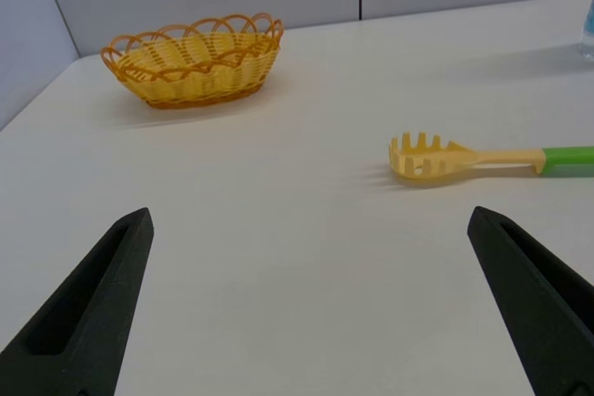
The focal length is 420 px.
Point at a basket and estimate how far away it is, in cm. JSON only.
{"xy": [216, 64], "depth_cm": 38.1}
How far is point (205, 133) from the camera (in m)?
0.38
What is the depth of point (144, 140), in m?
0.38
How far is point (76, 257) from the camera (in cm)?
27.3
